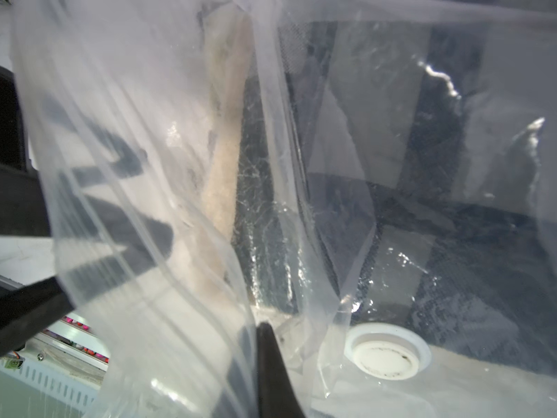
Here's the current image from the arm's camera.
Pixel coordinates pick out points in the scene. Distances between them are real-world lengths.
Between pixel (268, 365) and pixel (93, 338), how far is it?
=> 36.3 centimetres
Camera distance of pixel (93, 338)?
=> 30.0 centimetres
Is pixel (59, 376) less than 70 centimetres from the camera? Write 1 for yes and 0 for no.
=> 1
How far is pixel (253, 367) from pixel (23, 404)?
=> 50.2 centimetres
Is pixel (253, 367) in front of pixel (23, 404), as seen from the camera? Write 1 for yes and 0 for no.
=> 1
